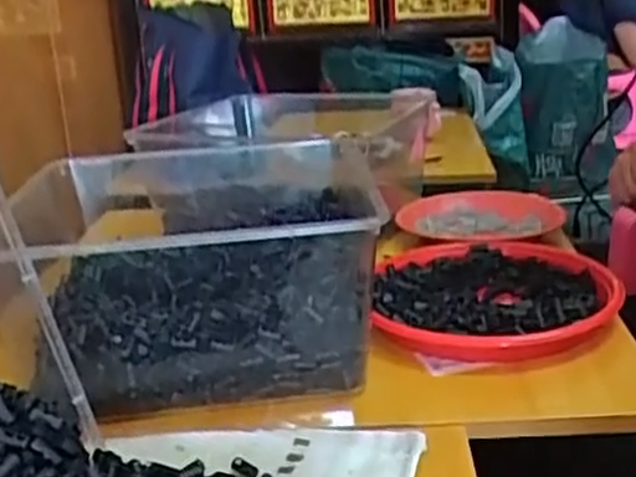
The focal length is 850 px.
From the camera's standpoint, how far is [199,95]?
1268 mm

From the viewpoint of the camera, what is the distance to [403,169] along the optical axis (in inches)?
51.20

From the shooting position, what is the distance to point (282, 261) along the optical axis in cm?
75.9

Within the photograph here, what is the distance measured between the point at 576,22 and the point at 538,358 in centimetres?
153.1

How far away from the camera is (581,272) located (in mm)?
787

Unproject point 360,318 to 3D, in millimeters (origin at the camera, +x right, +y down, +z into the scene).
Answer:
(32, 60, 628)

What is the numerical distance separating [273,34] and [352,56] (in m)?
0.276

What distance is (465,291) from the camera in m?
0.796

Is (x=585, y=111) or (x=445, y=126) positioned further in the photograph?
(x=585, y=111)

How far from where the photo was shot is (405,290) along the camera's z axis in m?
0.768

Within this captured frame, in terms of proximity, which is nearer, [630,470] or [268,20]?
[630,470]

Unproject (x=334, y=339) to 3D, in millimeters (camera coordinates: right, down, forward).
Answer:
(13, 75, 626)

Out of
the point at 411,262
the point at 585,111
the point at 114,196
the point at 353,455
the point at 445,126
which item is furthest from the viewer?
the point at 585,111

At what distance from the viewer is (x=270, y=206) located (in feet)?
2.809

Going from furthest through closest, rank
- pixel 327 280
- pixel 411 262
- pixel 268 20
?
pixel 268 20, pixel 411 262, pixel 327 280

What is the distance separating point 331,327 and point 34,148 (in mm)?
1128

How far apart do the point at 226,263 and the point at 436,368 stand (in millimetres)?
228

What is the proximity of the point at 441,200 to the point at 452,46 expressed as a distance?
130.8cm

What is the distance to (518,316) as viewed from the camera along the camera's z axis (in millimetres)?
711

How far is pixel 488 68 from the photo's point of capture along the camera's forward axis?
2209 mm

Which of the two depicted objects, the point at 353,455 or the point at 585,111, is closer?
the point at 353,455

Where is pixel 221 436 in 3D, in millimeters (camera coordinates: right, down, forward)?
(-64, 134, 577)

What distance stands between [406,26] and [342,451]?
1.870 meters
